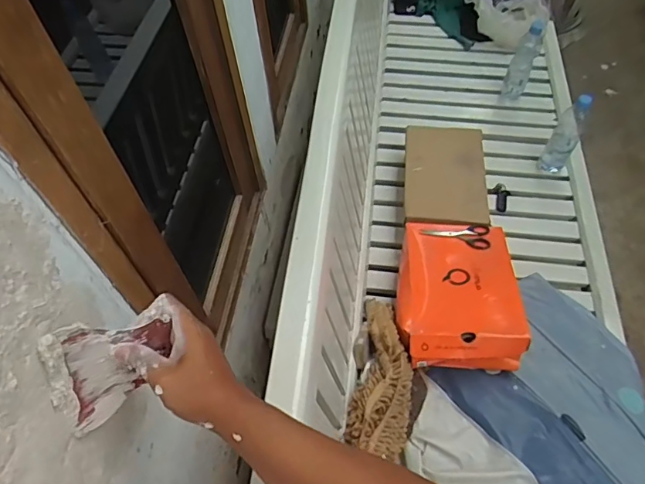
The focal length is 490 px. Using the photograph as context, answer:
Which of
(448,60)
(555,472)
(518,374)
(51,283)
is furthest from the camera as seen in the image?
(448,60)

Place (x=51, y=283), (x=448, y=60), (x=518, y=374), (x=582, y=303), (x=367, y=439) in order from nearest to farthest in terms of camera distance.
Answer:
(x=51, y=283), (x=367, y=439), (x=518, y=374), (x=582, y=303), (x=448, y=60)

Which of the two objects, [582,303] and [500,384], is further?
[582,303]

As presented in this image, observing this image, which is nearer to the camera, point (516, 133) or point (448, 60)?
point (516, 133)

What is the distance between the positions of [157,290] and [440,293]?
0.571 m

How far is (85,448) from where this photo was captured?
482 millimetres

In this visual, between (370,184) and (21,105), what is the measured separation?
0.911 meters

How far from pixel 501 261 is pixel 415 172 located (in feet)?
1.032

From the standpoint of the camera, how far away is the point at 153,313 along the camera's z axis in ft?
1.513

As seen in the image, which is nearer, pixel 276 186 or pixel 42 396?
pixel 42 396

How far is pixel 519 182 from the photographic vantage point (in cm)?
139.0

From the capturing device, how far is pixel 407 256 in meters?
1.101

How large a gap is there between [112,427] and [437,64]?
66.60 inches

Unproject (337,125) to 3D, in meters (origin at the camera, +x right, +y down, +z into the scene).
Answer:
(0.027, -0.196, 0.827)

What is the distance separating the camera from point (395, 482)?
0.390m

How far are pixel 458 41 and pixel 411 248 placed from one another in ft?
3.419

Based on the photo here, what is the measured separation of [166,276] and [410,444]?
54.7cm

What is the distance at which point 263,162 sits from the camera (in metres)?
1.145

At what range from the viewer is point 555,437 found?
898 mm

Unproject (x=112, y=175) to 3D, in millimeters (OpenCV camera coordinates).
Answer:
(-218, -70, 518)

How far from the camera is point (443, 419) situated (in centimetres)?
92.0

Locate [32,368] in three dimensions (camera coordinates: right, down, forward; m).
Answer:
(-0.235, 0.102, 0.404)

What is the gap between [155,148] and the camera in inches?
43.84
